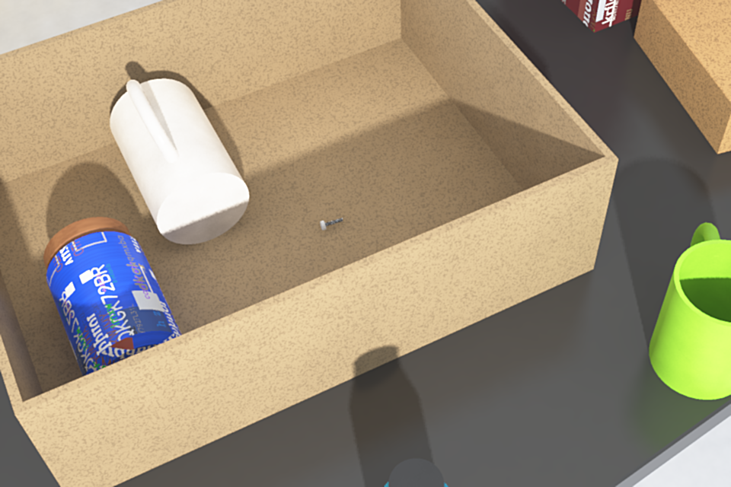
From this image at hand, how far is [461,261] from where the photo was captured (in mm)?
667

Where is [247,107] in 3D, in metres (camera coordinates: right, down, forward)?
(-0.100, -0.116, 0.875)

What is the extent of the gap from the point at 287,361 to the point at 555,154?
244mm

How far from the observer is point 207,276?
0.77 m

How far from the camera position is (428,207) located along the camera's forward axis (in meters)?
0.80

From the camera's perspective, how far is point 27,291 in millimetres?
764

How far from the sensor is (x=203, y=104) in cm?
87.1

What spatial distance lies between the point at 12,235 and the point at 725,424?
1.14 metres

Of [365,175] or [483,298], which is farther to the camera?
[365,175]

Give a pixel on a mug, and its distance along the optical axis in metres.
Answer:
(177, 161), 0.742 metres

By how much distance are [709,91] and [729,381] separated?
25.4 centimetres

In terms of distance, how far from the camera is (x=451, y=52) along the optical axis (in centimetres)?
83.1

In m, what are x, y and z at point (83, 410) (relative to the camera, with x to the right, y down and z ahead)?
(-0.163, 0.097, 0.593)

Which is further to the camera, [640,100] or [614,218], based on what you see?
[640,100]

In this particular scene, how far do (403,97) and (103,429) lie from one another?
0.40m

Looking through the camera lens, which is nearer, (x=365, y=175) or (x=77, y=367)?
(x=77, y=367)

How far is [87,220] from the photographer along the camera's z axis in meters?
0.72

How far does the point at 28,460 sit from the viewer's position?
68.2 cm
